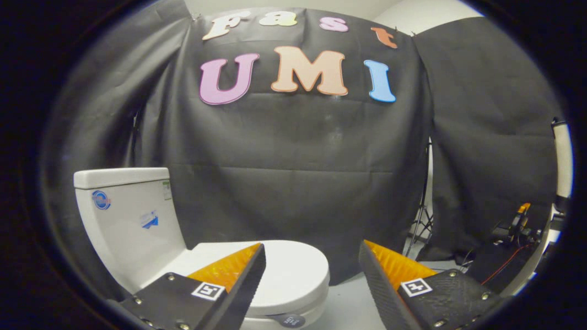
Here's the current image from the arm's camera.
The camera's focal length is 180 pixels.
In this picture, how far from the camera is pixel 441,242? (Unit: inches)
About 27.2 inches.

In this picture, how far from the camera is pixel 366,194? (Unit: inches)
About 28.4 inches.

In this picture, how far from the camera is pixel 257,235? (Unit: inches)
About 28.6 inches.

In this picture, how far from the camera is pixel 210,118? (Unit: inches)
About 29.5 inches.

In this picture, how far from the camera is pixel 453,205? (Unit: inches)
About 27.1 inches.

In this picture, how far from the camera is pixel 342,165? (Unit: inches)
About 28.6 inches.

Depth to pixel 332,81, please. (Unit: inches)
About 29.3 inches.

